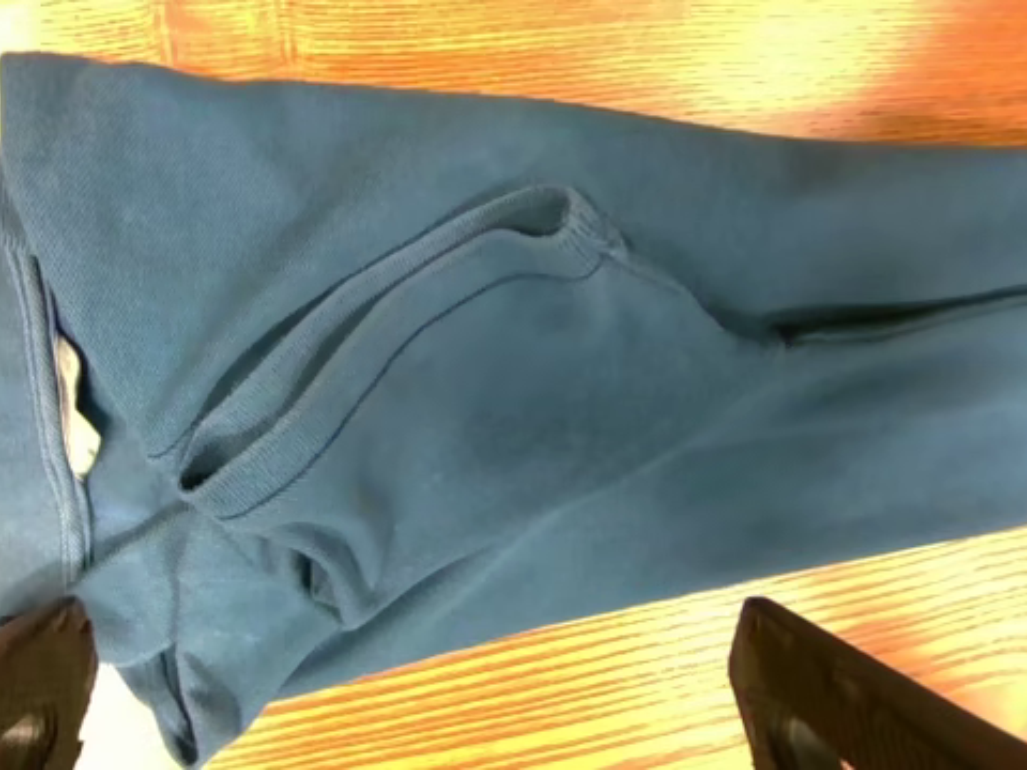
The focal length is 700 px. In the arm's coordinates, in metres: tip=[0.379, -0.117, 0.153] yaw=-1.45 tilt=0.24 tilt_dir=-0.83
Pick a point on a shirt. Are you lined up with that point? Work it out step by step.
Shirt: at (482, 364)
Where the gripper would land: (334, 361)
Error right in the image ≈ 0.052 m
Error up in the image ≈ -0.007 m
Image right, in the arm's axes = (cos(yaw), sin(yaw)) = (cos(-1.45), sin(-1.45)) = (0.121, -0.993)
Image up, in the arm's axes = (-sin(yaw), cos(yaw)) = (0.993, 0.121)
Move = error right × image right + error up × image up = 0.052 × (0.121, -0.993) + (-0.007) × (0.993, 0.121) = (-0.001, -0.052) m
Target = tip + move = (0.379, -0.117) + (-0.001, -0.052) = (0.378, -0.169) m
Distance to move = √((-0.001)² + (-0.052)²) = 0.052 m
Lined up (within 0.02 m)? 0.052 ≥ 0.02, so no
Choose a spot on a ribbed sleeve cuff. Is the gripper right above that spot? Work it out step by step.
Ribbed sleeve cuff: at (568, 223)
Where the gripper would land: (334, 361)
Error right in the image ≈ 0.079 m
Error up in the image ≈ 0.042 m
Image right, in the arm's axes = (cos(yaw), sin(yaw)) = (cos(-1.45), sin(-1.45)) = (0.121, -0.993)
Image up, in the arm's axes = (-sin(yaw), cos(yaw)) = (0.993, 0.121)
Move = error right × image right + error up × image up = 0.079 × (0.121, -0.993) + 0.042 × (0.993, 0.121) = (0.051, -0.073) m
Target = tip + move = (0.379, -0.117) + (0.051, -0.073) = (0.430, -0.190) m
Distance to move = √(0.051² + (-0.073)²) = 0.089 m
Lined up (within 0.02 m)? 0.089 ≥ 0.02, so no
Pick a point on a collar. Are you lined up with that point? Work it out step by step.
Collar: at (13, 407)
Where the gripper would land: (334, 361)
Error right in the image ≈ -0.104 m
Error up in the image ≈ -0.016 m
Image right, in the arm's axes = (cos(yaw), sin(yaw)) = (cos(-1.45), sin(-1.45)) = (0.121, -0.993)
Image up, in the arm's axes = (-sin(yaw), cos(yaw)) = (0.993, 0.121)
Move = error right × image right + error up × image up = -0.104 × (0.121, -0.993) + (-0.016) × (0.993, 0.121) = (-0.028, 0.101) m
Target = tip + move = (0.379, -0.117) + (-0.028, 0.101) = (0.351, -0.016) m
Distance to move = √((-0.028)² + 0.101²) = 0.105 m
Lined up (within 0.02 m)? 0.105 ≥ 0.02, so no
